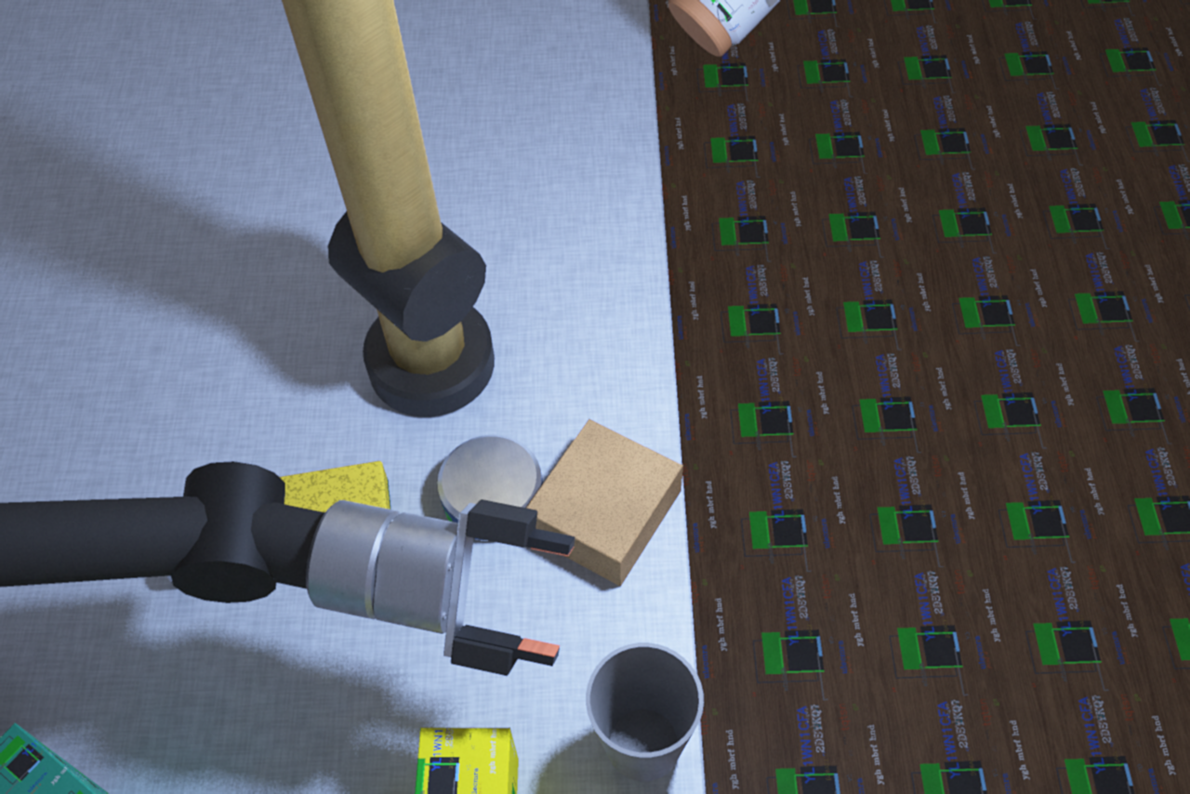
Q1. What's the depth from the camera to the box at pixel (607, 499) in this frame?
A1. approximately 0.98 meters

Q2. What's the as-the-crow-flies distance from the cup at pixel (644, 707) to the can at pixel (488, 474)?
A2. approximately 0.22 meters

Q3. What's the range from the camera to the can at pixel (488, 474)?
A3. approximately 1.01 meters

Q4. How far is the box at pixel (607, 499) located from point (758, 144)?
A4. approximately 1.49 meters

